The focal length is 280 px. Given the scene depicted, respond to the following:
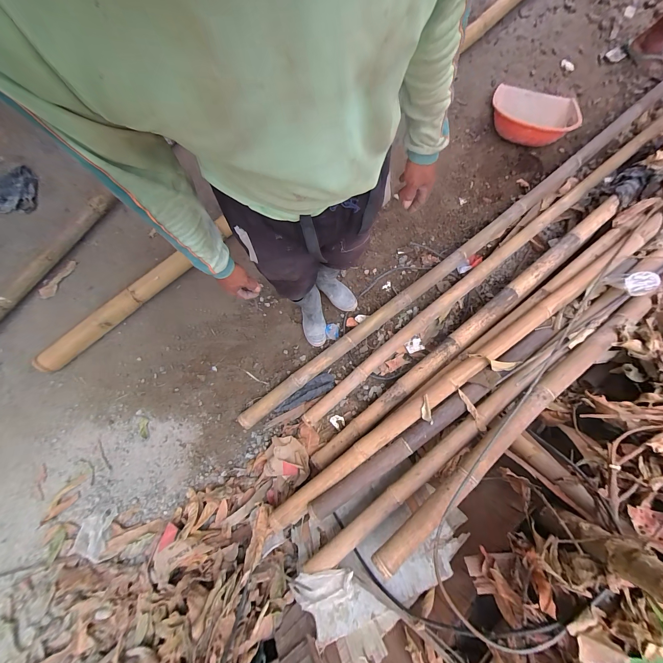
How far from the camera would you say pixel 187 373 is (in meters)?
1.300

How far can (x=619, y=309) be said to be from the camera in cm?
102.1

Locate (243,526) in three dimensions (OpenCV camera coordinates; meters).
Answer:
(-0.335, 0.744, 1.087)

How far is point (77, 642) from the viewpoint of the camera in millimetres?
1013

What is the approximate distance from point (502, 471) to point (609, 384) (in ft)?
1.952

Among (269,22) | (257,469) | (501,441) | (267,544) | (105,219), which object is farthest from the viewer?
(105,219)

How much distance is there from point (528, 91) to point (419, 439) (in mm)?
1973

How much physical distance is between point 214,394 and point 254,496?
45.6 cm

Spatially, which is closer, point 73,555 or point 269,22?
point 269,22

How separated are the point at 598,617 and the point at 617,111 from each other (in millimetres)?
2276

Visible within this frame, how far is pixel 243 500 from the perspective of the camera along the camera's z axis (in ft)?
3.701

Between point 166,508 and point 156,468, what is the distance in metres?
0.164

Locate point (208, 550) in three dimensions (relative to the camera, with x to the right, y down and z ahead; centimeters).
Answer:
(-44.6, 79.6, 103.3)

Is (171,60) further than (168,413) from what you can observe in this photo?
No

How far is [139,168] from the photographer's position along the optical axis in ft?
1.175

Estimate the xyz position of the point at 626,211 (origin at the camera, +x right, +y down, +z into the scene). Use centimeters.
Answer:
(124.8, -50.8, 120.2)

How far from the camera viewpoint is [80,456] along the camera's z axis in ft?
3.991

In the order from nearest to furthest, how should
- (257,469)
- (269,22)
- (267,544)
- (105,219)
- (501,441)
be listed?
(269,22)
(501,441)
(267,544)
(257,469)
(105,219)

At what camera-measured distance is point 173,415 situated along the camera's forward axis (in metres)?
1.239

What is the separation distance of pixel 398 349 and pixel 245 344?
0.710m

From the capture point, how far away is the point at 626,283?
976 millimetres

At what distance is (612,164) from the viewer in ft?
4.708
